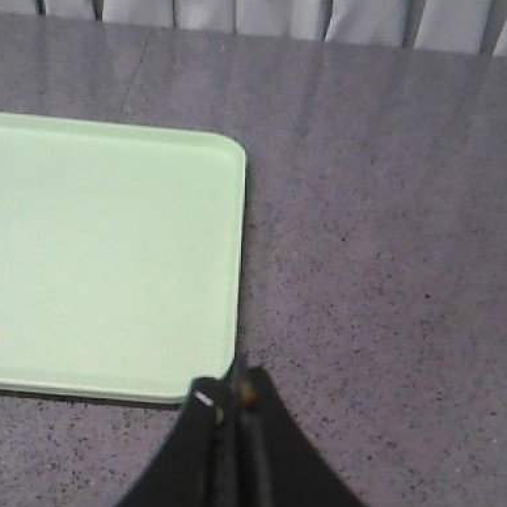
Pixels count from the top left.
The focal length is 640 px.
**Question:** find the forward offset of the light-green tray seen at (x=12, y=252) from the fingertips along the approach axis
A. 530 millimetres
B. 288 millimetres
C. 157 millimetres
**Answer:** B.

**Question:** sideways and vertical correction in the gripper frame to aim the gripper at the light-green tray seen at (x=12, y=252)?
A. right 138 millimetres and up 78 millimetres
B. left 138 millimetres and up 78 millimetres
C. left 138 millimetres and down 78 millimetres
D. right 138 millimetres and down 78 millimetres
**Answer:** C.

